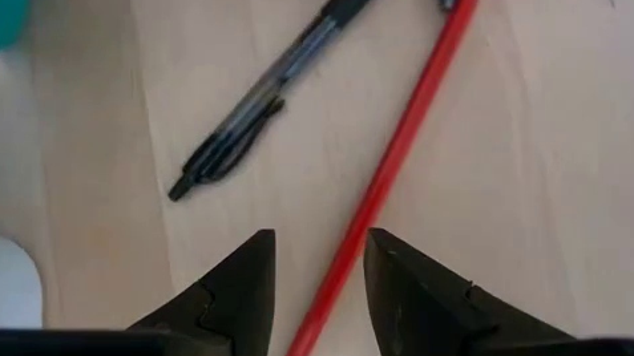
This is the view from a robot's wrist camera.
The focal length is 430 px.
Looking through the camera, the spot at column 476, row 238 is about 15.8 centimeters away.
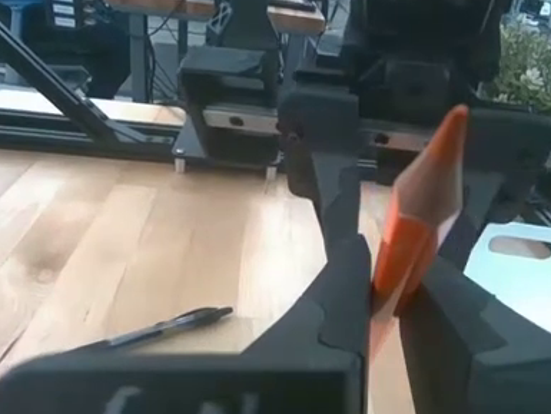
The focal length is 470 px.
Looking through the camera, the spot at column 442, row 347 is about 6.6 centimeters away.
